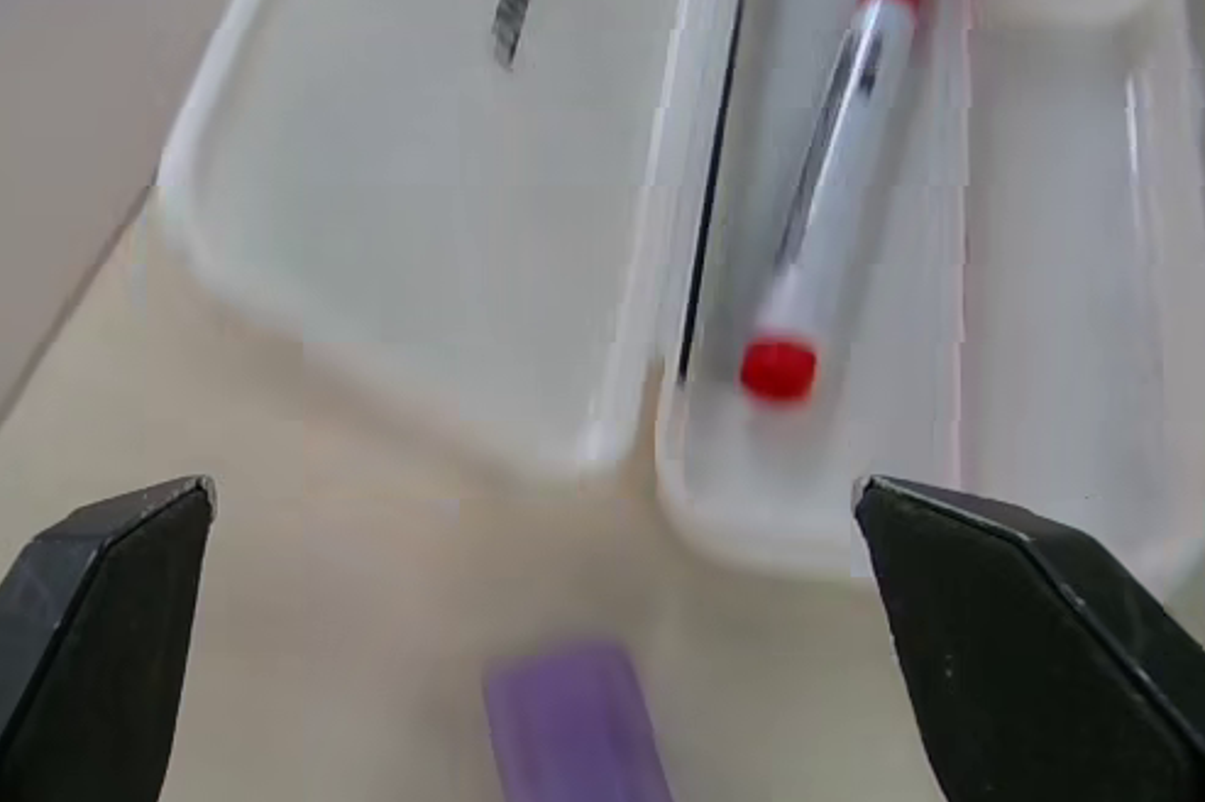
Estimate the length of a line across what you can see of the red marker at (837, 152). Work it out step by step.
Physical size ≈ 1.4 cm
Endpoints: (810, 144), (875, 164)
Size in the image = √((875 - 810)² + (164 - 144)²) = 68 px
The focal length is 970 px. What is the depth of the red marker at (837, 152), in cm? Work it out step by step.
Depth = focal length · physical size / size in the image = 970 · 1.4 / 68 = 20.0 cm
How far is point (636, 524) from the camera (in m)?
0.182
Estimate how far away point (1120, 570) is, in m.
0.074
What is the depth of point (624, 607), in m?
0.175
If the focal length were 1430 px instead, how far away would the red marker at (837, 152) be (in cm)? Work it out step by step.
Depth = focal length · physical size / size in the image = 1430 · 1.4 / 68 = 29.4 cm
